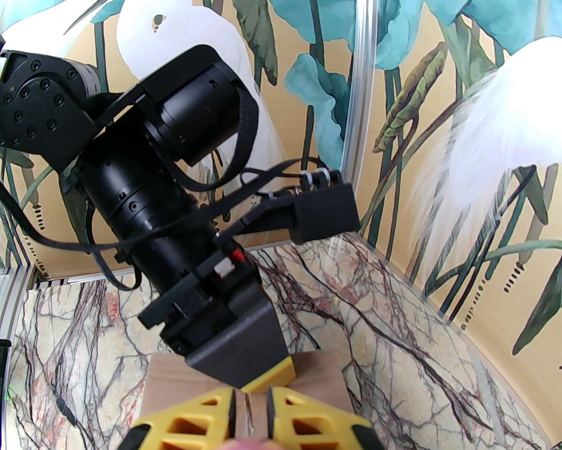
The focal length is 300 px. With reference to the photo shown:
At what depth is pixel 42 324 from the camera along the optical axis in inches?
14.31

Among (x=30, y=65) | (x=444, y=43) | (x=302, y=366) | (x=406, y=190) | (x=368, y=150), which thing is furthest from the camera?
(x=368, y=150)

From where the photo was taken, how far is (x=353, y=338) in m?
0.392

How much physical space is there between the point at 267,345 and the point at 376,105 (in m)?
0.559

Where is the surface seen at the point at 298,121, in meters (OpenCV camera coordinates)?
(0.091, -0.211, 0.560)

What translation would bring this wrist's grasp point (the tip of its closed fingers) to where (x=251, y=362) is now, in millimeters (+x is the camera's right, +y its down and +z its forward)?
(-3, 27, 64)

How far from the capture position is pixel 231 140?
53.0cm

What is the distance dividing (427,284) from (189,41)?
0.615 meters

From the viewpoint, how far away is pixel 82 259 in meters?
0.531

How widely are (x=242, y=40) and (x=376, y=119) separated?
12.48 inches

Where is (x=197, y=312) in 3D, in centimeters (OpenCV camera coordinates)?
(-2.8, 4.3, 14.4)

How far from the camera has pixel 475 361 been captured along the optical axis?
325 millimetres

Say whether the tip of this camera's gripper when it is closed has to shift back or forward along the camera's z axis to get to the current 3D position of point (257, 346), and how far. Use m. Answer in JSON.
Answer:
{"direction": "forward", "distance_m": 0.064}

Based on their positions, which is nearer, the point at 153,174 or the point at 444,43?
the point at 153,174

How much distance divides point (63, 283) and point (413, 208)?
0.690m

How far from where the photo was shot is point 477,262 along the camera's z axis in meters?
0.368

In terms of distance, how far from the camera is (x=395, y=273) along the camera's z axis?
0.522 m

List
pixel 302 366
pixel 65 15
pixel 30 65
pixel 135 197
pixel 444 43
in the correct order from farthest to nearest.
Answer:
pixel 444 43 > pixel 65 15 > pixel 302 366 > pixel 135 197 > pixel 30 65

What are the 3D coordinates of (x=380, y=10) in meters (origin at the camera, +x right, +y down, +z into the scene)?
(0.265, -0.452, 0.431)

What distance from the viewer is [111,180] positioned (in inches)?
6.23

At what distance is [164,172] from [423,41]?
0.506 meters

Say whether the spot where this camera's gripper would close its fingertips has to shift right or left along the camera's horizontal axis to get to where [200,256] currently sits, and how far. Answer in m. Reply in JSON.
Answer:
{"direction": "left", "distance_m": 0.032}

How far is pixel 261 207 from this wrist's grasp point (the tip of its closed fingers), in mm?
105

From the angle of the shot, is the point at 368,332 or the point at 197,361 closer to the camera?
the point at 197,361

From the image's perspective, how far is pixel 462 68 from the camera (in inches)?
12.57

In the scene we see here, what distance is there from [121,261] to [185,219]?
0.175 feet
